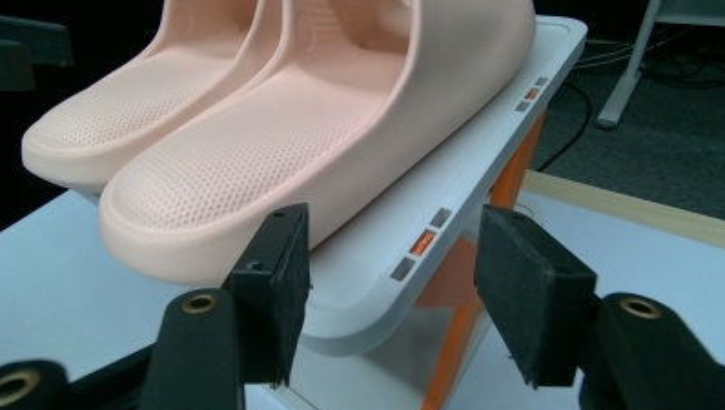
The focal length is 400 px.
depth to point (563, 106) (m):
1.636
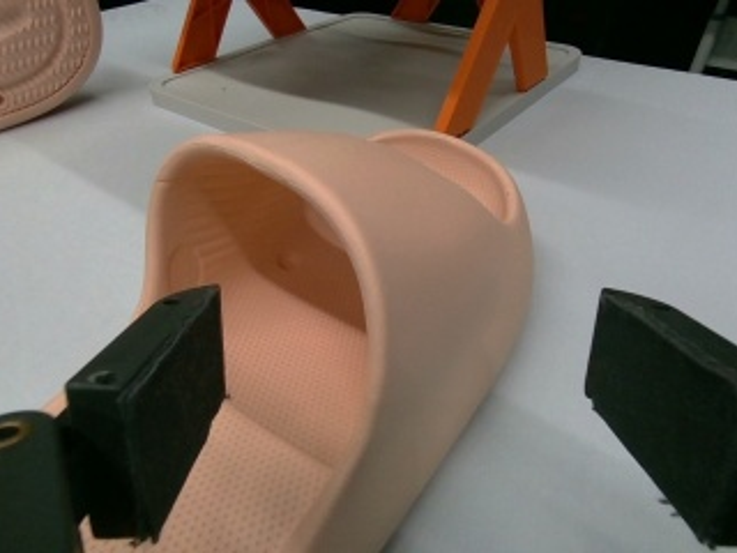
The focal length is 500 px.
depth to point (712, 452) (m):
0.069
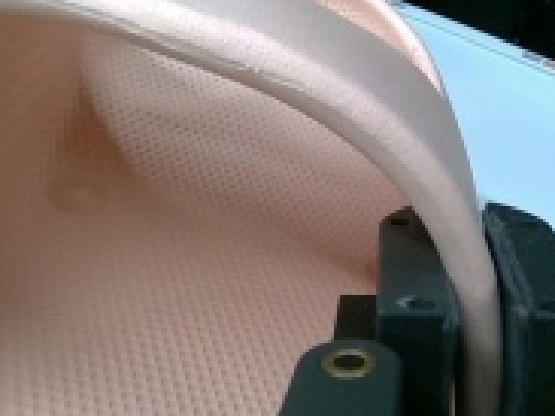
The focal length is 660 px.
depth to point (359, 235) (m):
0.165
